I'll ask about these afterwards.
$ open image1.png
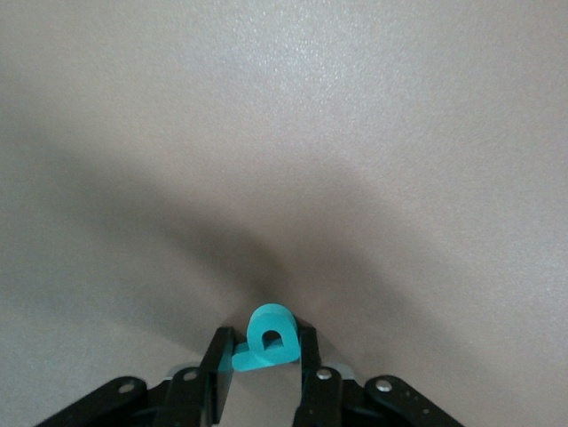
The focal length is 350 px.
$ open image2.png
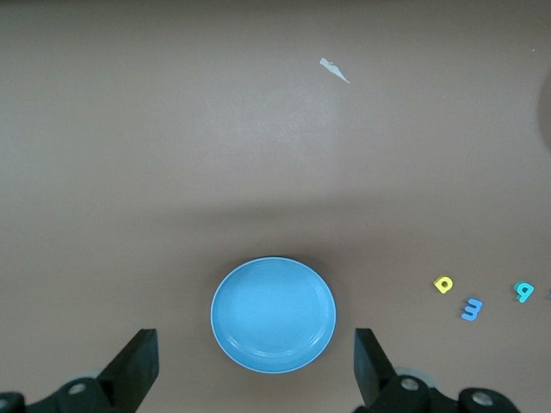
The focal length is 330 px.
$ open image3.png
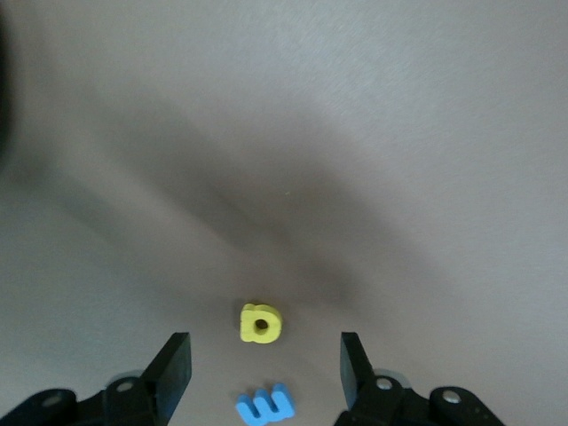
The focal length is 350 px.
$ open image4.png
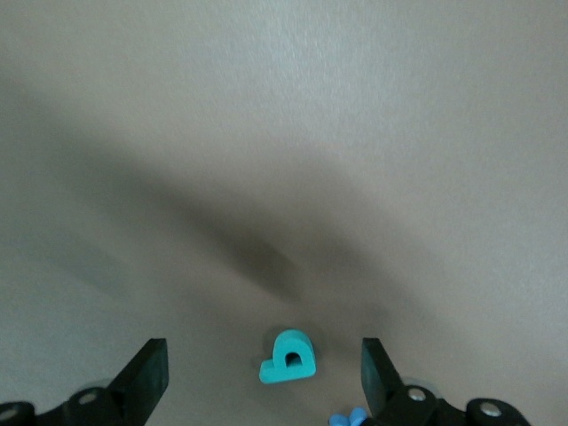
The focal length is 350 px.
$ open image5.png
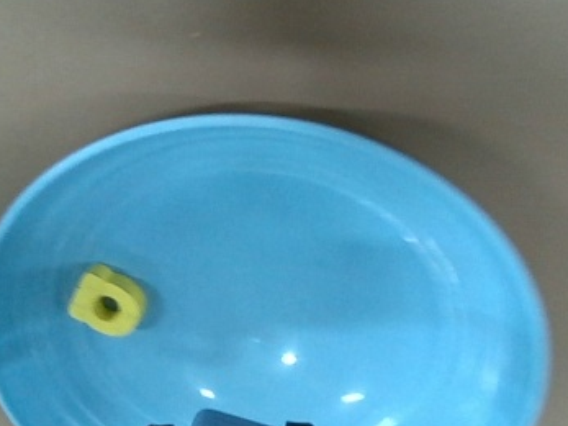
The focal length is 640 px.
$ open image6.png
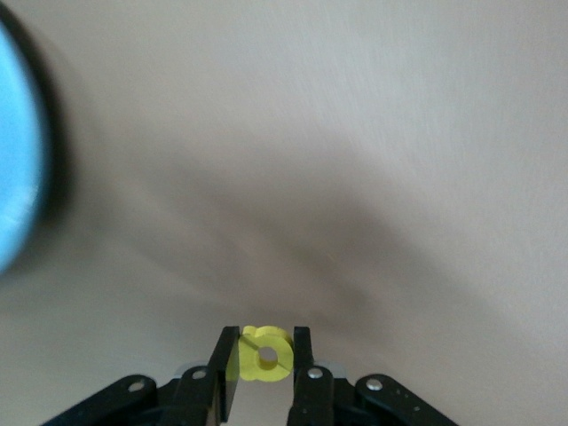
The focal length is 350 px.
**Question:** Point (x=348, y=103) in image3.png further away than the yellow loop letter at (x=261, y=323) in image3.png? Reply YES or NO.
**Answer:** NO

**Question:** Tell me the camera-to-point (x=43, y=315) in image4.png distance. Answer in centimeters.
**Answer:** Point (x=43, y=315) in image4.png sits about 18.8 cm away.

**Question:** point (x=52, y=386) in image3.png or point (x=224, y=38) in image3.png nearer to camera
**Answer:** Point (x=224, y=38) in image3.png, by the look of it.

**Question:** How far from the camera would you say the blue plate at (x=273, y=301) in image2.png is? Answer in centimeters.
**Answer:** 54.3 cm, roughly.

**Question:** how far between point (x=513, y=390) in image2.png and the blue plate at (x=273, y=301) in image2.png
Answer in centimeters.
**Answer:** They're about 44.8 cm apart.

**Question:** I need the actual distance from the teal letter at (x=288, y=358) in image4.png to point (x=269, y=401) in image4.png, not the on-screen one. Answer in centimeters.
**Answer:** Around 3.4 cm, point to point.

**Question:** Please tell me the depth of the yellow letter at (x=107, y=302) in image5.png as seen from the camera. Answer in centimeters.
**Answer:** I'd estimate 23.4 cm.

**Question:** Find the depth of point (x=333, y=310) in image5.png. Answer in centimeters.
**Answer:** 22.9 cm from the camera.

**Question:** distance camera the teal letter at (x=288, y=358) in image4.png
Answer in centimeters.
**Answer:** That's 18.7 cm.

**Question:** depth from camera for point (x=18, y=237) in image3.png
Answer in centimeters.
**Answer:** I'd estimate 21.1 cm.

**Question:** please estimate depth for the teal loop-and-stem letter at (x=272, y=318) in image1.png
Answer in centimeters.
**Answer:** 14.1 cm from the camera.

